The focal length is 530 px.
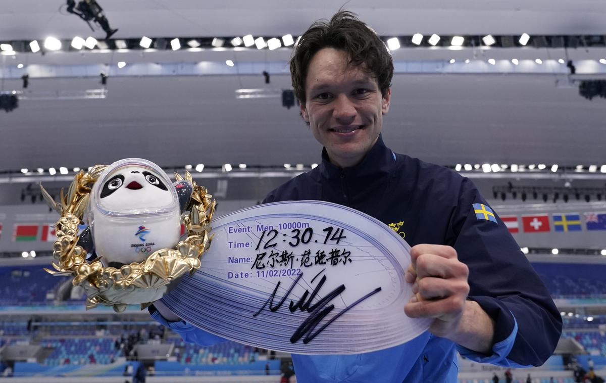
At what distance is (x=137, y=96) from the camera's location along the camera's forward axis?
12031 millimetres

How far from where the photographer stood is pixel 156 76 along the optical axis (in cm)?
1102

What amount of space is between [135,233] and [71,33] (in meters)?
9.46

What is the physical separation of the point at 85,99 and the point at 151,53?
2.67 m

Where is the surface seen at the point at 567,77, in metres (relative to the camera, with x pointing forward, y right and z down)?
(10.54, 5.23, -2.26)

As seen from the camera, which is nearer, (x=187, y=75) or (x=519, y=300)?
(x=519, y=300)

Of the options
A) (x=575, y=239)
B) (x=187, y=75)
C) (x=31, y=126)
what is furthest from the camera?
(x=575, y=239)

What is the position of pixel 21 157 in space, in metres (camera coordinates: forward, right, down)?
(14.95, -7.88, -0.96)

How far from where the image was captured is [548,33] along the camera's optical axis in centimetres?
941

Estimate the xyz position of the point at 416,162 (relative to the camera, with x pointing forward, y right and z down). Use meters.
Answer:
(1.15, 0.24, -0.06)

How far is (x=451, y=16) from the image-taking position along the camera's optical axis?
29.1 ft

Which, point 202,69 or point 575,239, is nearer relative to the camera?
point 202,69

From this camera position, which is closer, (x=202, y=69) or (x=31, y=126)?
(x=202, y=69)

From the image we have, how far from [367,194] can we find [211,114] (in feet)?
39.3

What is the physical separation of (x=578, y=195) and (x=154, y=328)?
13.0 meters

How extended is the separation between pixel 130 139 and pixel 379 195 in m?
13.5

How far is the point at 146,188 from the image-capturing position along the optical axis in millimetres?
952

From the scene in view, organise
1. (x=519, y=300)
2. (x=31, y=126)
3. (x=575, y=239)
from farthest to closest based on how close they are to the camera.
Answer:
(x=575, y=239), (x=31, y=126), (x=519, y=300)

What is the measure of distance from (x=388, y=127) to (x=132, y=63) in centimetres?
615

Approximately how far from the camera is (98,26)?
28.6 ft

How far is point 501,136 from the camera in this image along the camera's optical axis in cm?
1376

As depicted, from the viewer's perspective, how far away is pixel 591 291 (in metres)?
15.1

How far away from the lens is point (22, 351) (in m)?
13.1
